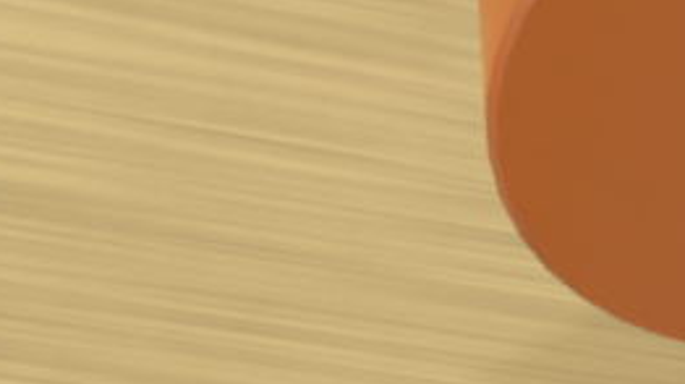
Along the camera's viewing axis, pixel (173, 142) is 7.3 inches out.
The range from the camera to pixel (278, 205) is 7.5 inches.
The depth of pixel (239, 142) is 7.3 inches.
